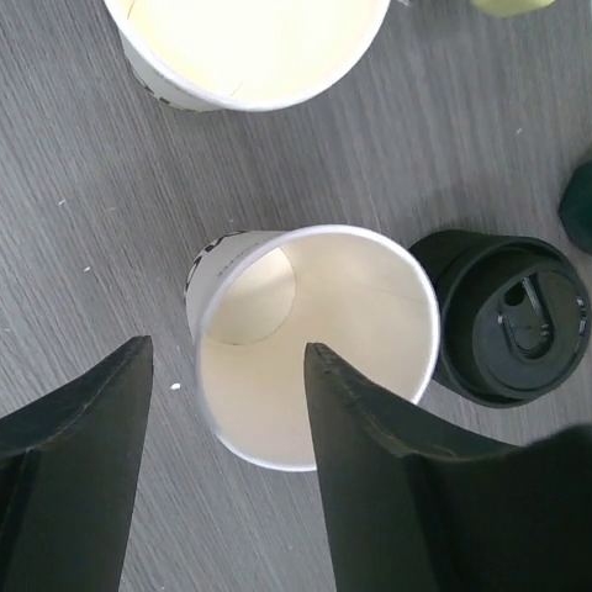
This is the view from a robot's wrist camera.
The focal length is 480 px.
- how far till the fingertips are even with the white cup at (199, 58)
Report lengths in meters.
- 0.154m.
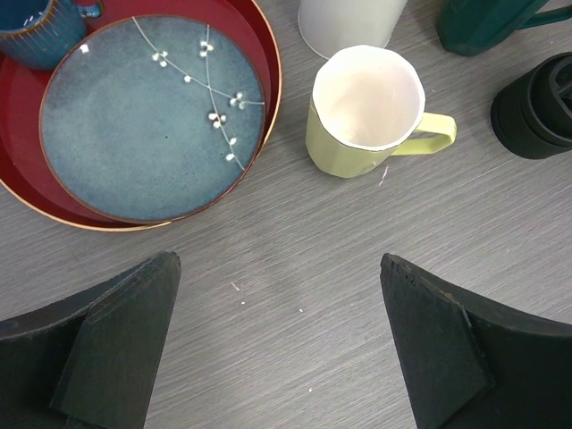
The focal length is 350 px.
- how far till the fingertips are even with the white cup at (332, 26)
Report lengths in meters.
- 0.269m.
